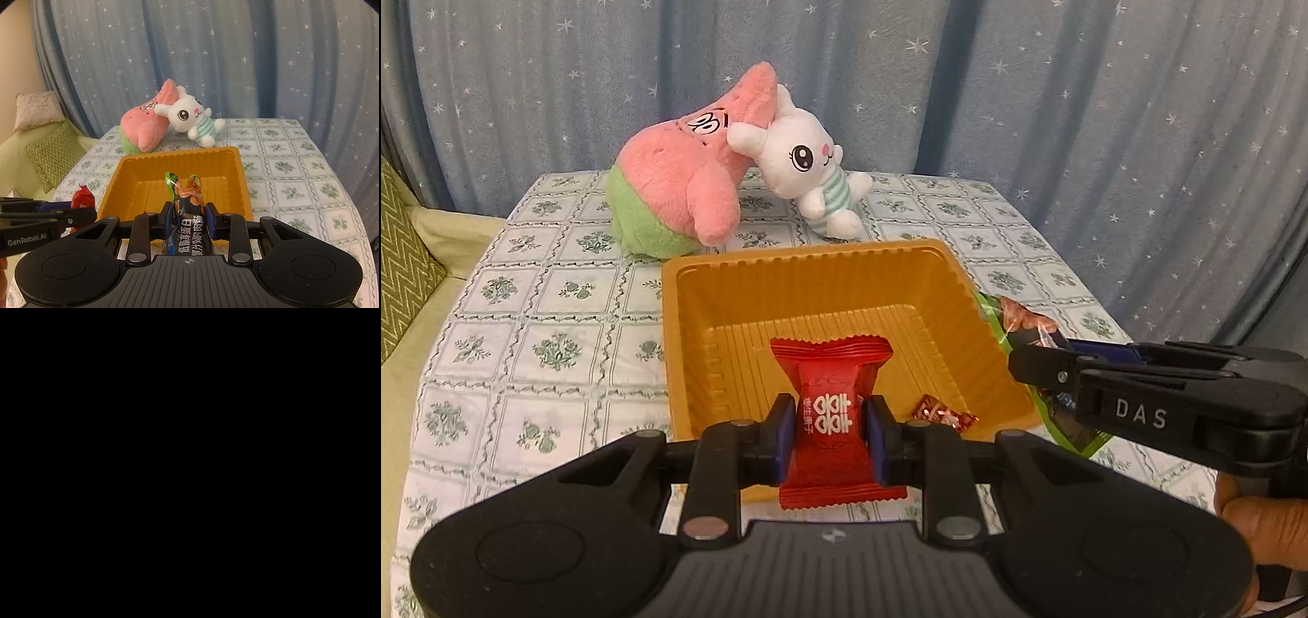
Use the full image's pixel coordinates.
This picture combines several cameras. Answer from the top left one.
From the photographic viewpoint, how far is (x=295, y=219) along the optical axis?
0.289 meters

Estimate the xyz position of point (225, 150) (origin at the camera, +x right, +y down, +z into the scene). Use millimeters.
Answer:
(78, -29, 373)

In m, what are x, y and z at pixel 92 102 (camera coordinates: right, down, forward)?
(-0.689, -0.435, 1.079)

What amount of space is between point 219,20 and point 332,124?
61.1cm

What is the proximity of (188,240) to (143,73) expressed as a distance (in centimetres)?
85.5

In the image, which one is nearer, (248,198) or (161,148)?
(248,198)

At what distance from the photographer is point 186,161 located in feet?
1.292

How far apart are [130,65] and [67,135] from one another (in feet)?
2.369

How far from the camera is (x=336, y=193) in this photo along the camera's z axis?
301mm

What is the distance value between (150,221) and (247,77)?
59.7cm

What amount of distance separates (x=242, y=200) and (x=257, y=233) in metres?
0.205

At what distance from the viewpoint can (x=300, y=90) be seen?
540 millimetres

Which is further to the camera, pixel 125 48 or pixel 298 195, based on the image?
pixel 125 48

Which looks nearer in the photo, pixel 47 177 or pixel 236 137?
pixel 236 137

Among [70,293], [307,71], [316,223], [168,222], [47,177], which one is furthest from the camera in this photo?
[47,177]

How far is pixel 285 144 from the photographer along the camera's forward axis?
47.3 cm

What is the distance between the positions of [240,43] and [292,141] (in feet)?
1.180

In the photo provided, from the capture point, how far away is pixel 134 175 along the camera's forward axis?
421mm

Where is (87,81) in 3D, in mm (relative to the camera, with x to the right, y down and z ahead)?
(-696, -562, 978)

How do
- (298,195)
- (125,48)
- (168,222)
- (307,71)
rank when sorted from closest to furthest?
(168,222), (298,195), (307,71), (125,48)

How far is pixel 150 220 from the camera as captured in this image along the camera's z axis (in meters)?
0.093

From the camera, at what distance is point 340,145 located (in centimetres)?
57.5

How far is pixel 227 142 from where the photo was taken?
0.525 meters
